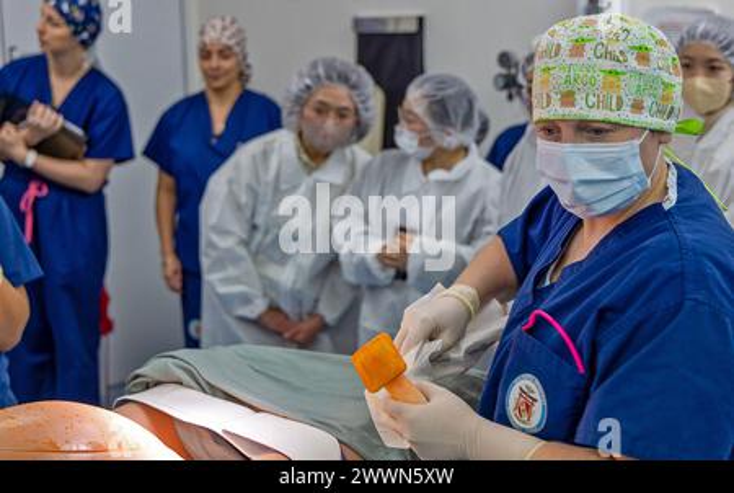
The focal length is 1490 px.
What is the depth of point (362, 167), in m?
3.946
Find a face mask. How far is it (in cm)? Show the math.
Position in the image: (594, 175)
Edges: (539, 170), (651, 180)
Span in pixels = √((651 - 539)² + (180 - 170)²) = 112 px
True span ≈ 16.1 cm
Distance from the camera = focal length × true span / span in pixels = 1490 × 16.1 / 112 = 214.2 cm
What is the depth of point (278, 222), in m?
3.848
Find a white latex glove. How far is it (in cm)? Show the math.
Position in the image: (454, 430)
Edges: (379, 404), (534, 453)
Span in pixels = √((534 - 379)² + (453 - 404)²) = 163 px
True span ≈ 22.8 cm
Distance from the camera = focal length × true span / span in pixels = 1490 × 22.8 / 163 = 208.4 cm
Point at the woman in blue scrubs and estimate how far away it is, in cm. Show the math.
Position in the image: (204, 154)
Edges: (188, 346), (234, 20)
Span in pixels = √((234 - 188)² + (346 - 20)²) = 329 px
True span ≈ 97.1 cm
Distance from the camera = focal length × true span / span in pixels = 1490 × 97.1 / 329 = 439.8 cm
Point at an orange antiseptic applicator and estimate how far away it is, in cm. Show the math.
Position in the image: (385, 369)
Edges: (364, 345), (415, 402)
Span in pixels = √((415 - 364)² + (402 - 345)²) = 76 px
True span ≈ 10.4 cm
Distance from the camera = focal length × true span / span in pixels = 1490 × 10.4 / 76 = 203.9 cm
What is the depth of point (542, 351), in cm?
209.8
